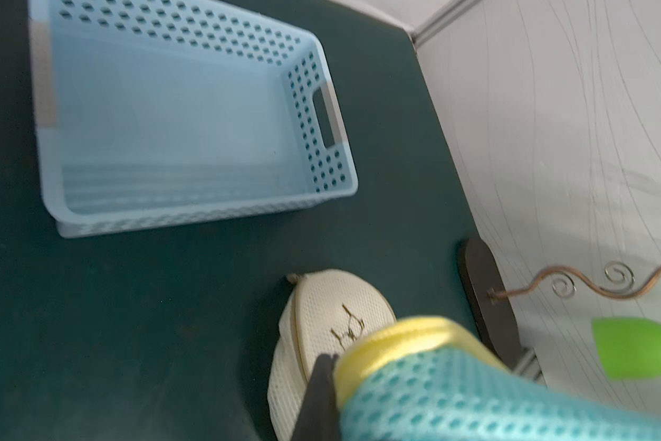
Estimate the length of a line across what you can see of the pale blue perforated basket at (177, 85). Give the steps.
Actual size: about 30.1 cm
Edges: (33, 95), (324, 62)
Size in the image = sqrt((324 - 33)^2 + (95 - 62)^2) = 293 px
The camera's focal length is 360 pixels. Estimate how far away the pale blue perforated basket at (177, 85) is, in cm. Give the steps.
Distance from the camera = focal length * actual size / size in the image = 360 * 30.1 / 293 = 37.0 cm
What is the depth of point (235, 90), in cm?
44.9
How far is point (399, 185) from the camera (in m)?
0.628
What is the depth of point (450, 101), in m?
0.869
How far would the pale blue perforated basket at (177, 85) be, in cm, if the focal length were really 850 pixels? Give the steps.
Distance from the camera = focal length * actual size / size in the image = 850 * 30.1 / 293 = 87.3 cm
